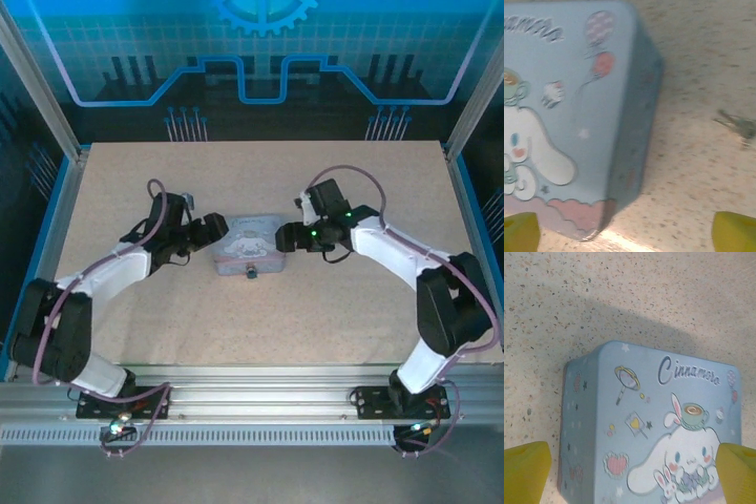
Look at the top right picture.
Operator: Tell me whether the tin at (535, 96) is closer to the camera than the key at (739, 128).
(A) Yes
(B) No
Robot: A
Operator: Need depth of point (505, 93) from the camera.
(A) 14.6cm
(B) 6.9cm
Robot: A
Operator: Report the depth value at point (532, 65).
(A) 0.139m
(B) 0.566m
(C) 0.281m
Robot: A
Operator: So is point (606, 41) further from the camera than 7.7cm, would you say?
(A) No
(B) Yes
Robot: B
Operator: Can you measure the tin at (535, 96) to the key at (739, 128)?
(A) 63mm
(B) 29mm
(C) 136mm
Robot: C
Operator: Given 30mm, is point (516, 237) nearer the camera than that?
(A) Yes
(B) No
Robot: B
